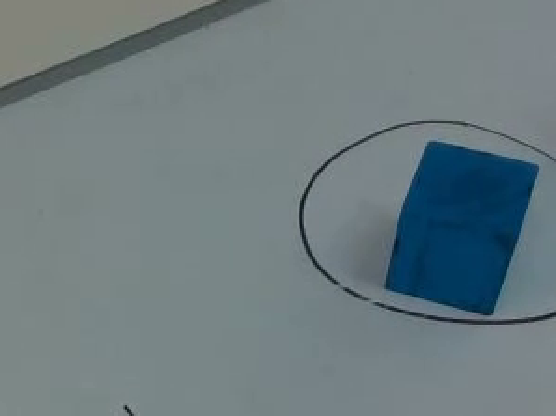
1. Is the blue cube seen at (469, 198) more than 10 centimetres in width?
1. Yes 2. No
2. No
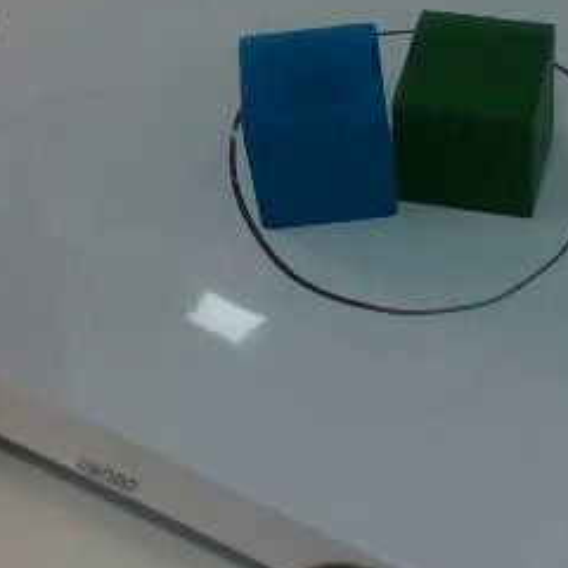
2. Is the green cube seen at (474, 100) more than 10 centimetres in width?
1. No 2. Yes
1. No
